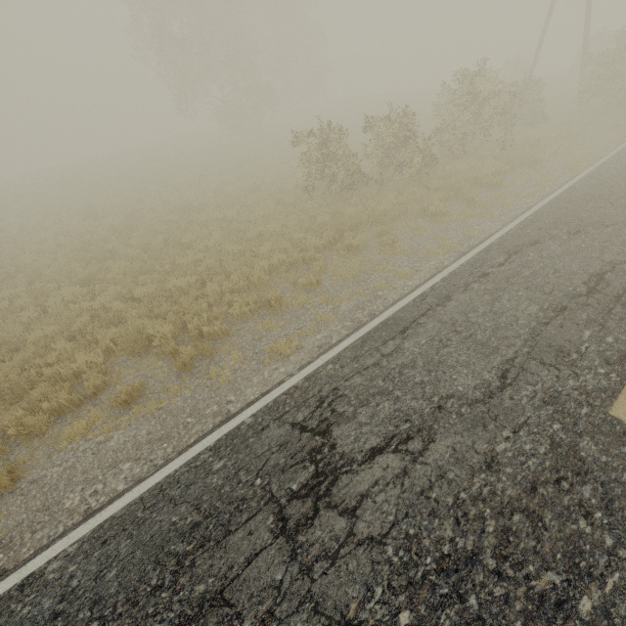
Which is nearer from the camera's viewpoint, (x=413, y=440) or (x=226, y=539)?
(x=226, y=539)

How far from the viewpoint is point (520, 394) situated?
14.5 ft

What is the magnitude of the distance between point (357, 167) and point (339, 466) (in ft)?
36.9

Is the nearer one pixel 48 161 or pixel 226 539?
pixel 226 539

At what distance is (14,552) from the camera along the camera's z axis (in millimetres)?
4078

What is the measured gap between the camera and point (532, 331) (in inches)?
209

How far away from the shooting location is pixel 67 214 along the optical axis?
17656 mm

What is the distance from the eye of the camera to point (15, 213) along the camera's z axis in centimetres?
1945

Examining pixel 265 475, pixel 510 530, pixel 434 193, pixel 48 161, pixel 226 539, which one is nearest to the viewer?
pixel 510 530

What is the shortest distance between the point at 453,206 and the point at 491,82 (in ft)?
21.0

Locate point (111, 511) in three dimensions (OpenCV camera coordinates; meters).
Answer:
(-2.67, 2.64, 4.16)

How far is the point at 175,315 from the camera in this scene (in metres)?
7.53

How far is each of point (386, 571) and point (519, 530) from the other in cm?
143

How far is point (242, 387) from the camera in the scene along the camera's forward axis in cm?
571

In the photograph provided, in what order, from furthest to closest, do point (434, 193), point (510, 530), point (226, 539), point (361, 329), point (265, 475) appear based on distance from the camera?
1. point (434, 193)
2. point (361, 329)
3. point (265, 475)
4. point (226, 539)
5. point (510, 530)

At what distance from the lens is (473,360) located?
198 inches

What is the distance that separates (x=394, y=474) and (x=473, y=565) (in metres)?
1.08

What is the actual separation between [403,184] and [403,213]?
8.54 feet

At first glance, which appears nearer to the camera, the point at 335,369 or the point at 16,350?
the point at 335,369

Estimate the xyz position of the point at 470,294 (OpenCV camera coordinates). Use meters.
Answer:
(3.23, -0.37, 6.40)

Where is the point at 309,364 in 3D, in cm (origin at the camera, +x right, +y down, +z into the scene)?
(-6, 94, 571)

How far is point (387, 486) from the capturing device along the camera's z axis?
12.3ft

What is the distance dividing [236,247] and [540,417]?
8.46 meters
